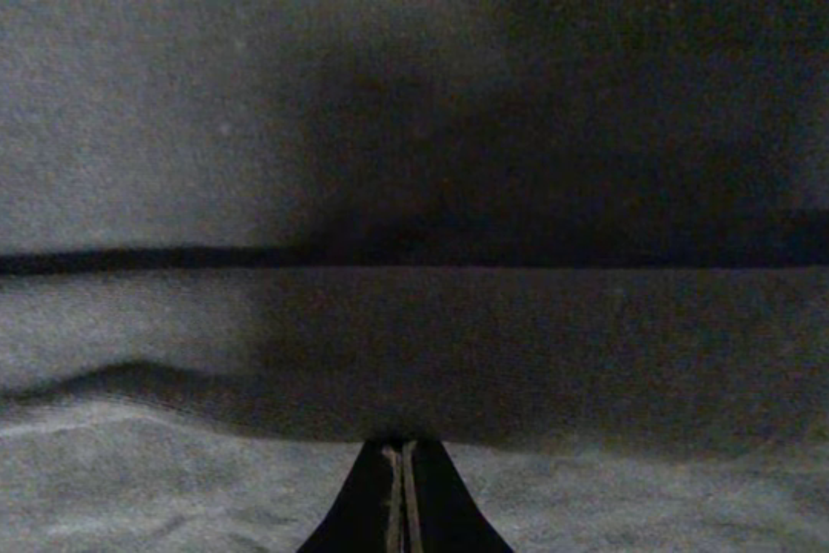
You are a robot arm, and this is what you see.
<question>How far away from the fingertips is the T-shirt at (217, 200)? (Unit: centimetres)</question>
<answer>5.9 centimetres</answer>
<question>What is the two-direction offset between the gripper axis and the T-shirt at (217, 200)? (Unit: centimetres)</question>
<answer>left 3.3 centimetres, up 4.5 centimetres</answer>
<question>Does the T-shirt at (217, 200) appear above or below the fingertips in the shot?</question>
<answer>above</answer>
